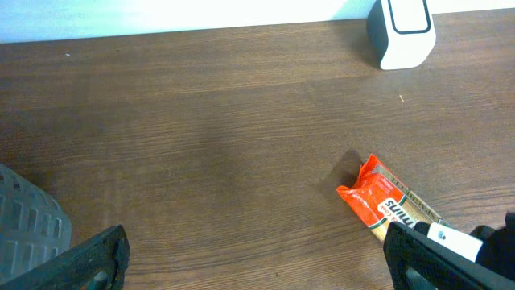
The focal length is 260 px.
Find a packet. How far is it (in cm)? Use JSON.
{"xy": [381, 200], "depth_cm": 33.3}
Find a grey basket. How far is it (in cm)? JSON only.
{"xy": [35, 221], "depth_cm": 25.8}
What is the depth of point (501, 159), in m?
0.425
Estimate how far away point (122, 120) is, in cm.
40.9
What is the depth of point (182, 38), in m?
0.489
